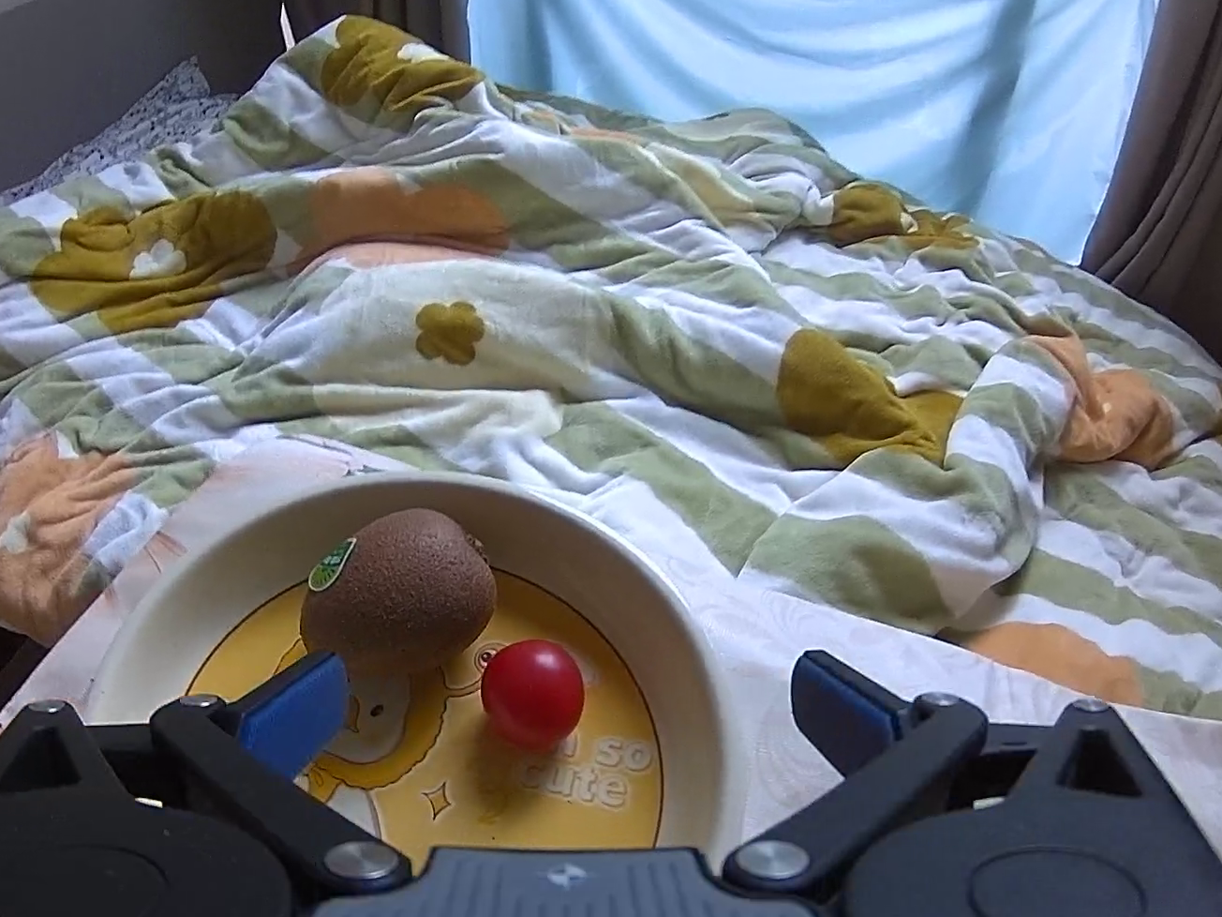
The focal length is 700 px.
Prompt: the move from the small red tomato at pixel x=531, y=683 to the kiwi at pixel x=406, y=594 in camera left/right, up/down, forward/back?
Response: left: 3.6cm, then up: 2.4cm, then forward: 0.4cm

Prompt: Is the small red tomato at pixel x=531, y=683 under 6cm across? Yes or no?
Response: yes

